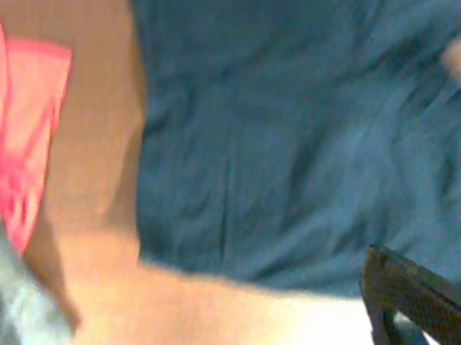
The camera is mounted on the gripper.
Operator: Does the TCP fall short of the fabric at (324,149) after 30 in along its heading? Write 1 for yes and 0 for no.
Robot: 0
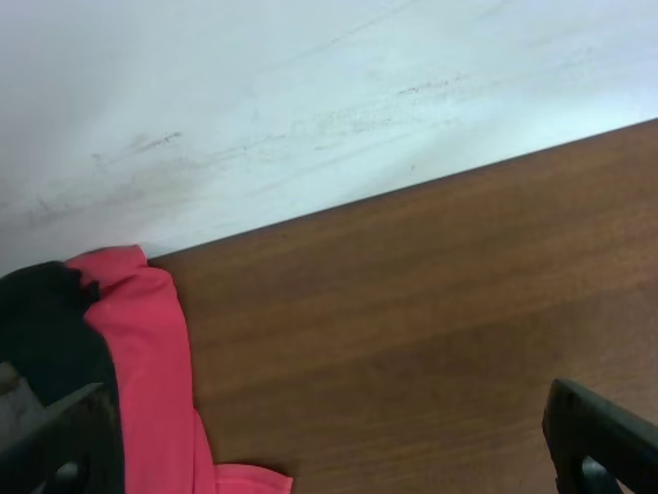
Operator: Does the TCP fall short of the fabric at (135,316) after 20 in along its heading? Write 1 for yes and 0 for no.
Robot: 0
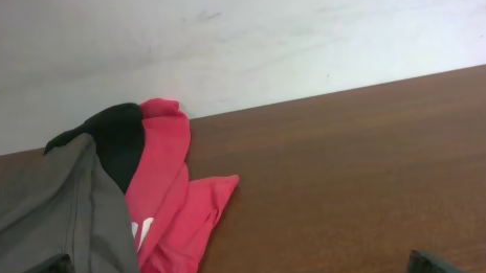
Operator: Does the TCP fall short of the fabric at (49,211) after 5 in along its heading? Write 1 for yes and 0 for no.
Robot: 1
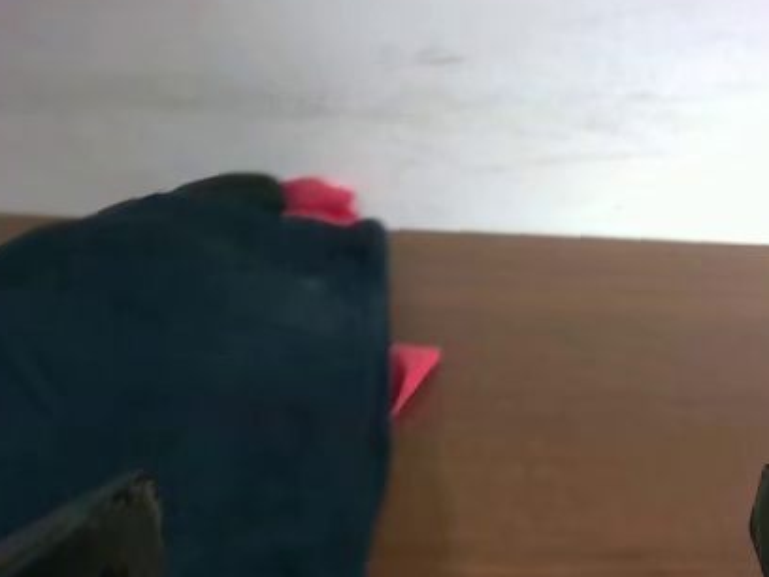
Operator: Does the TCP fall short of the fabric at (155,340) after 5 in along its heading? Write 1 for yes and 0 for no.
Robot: 1
